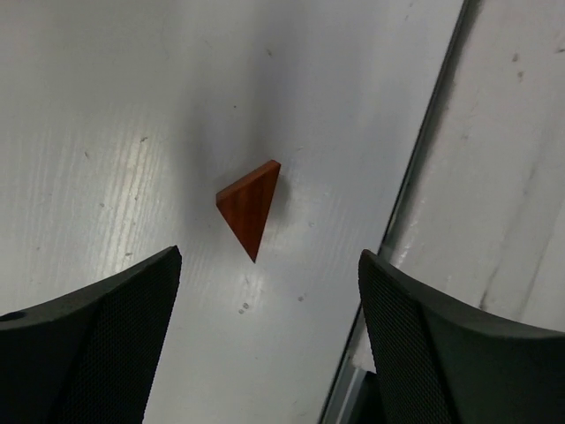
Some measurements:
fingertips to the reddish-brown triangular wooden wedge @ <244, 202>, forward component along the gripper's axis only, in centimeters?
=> The reddish-brown triangular wooden wedge @ <244, 202>: 4.5 centimeters.
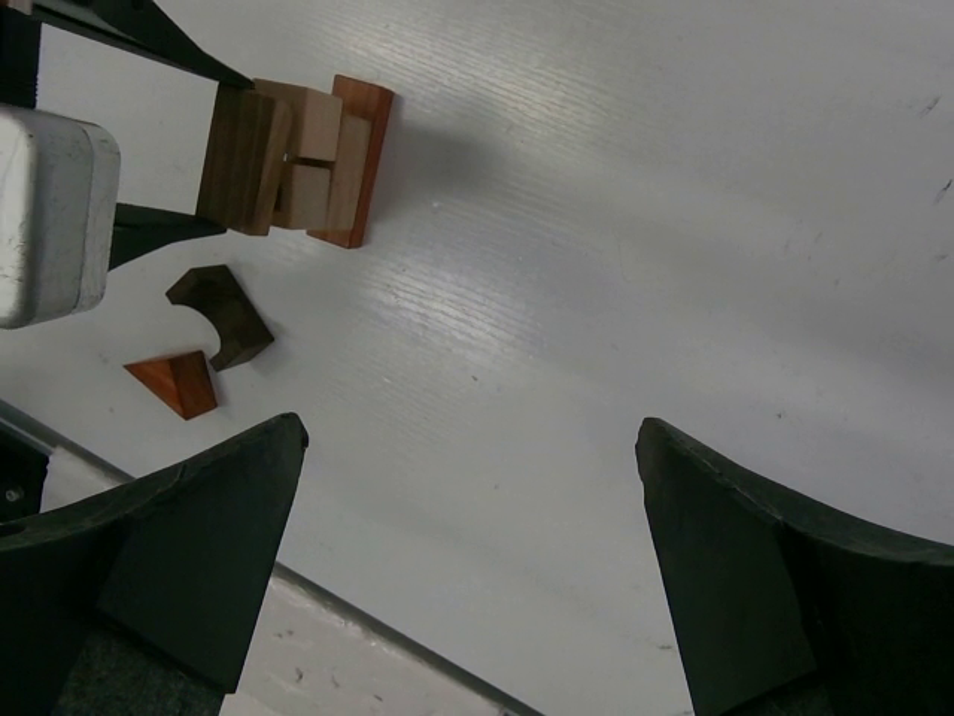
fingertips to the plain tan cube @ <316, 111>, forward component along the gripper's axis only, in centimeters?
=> The plain tan cube @ <316, 111>: 17.3 centimeters.
